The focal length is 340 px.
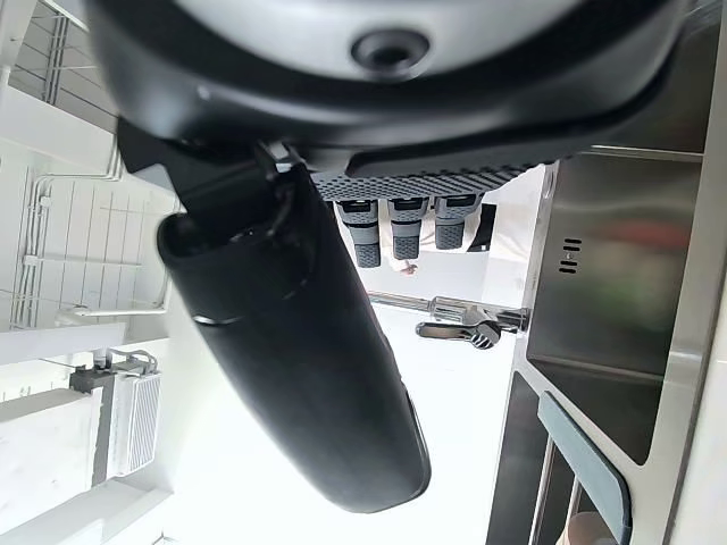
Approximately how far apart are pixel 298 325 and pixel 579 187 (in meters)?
0.48

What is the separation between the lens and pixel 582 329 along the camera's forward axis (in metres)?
0.42

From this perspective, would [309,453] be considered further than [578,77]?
Yes

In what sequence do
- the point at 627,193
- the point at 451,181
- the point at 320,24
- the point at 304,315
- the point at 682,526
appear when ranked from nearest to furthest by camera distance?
the point at 320,24
the point at 304,315
the point at 451,181
the point at 682,526
the point at 627,193

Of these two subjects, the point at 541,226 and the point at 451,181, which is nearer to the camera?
the point at 451,181

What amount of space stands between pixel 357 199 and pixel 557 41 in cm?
6.6

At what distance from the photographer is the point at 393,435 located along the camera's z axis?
0.257ft

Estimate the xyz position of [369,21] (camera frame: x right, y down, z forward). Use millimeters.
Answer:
(1, -31, 40)

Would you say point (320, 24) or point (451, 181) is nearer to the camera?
point (320, 24)

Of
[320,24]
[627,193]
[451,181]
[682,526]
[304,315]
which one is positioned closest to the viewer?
[320,24]

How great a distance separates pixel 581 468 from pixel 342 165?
0.29m

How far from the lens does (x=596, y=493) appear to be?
0.22 meters

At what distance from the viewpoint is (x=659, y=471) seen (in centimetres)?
16.4

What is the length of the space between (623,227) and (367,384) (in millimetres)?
470

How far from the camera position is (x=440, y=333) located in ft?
1.50

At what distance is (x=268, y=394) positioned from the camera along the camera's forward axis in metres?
0.07

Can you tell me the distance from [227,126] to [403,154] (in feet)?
0.09

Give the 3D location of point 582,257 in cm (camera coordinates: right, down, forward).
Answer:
(27.4, -3.3, 42.7)

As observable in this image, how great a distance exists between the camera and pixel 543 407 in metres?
0.35

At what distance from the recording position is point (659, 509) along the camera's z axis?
159 millimetres

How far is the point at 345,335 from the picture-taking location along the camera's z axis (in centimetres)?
6.5

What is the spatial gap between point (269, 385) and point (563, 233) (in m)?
0.47

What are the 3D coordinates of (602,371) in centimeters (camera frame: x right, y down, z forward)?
(29.1, 10.7, 41.3)
